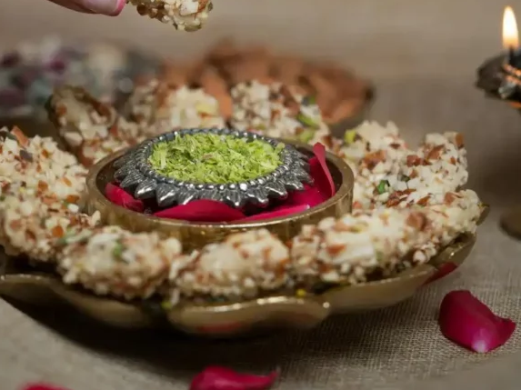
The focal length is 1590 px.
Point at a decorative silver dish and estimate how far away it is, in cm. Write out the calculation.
Location: (226, 194)
Edges: (115, 175), (309, 175)
Size in pixels = 309 - 115 = 194 px
Real size ~ 7.0 cm
Distance from the camera = focal length * real size / size in pixels = 1590 * 7.0 / 194 = 57.4 cm
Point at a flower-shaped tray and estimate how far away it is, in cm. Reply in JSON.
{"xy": [211, 312], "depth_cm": 51.7}
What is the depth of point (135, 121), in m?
0.69
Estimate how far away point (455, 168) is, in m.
0.61
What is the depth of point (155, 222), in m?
0.55
